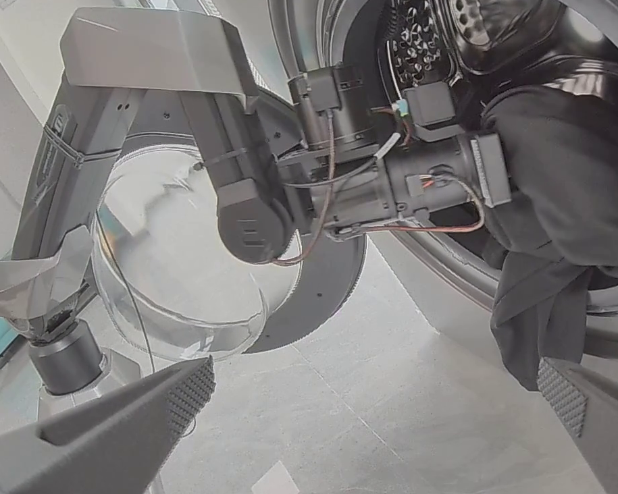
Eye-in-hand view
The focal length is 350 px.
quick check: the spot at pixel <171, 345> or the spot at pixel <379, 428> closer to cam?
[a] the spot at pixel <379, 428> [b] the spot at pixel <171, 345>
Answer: b
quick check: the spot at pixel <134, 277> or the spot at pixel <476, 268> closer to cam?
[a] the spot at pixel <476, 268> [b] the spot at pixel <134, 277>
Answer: a
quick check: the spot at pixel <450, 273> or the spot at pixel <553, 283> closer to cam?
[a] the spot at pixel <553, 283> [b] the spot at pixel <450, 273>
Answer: a
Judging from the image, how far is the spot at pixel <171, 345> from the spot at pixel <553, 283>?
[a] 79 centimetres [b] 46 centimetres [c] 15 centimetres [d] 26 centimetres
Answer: b
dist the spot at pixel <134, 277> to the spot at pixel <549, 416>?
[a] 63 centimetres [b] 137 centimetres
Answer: a
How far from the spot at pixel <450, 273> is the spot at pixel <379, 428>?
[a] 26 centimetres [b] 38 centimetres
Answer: b
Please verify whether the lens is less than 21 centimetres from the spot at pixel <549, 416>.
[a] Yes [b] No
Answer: b
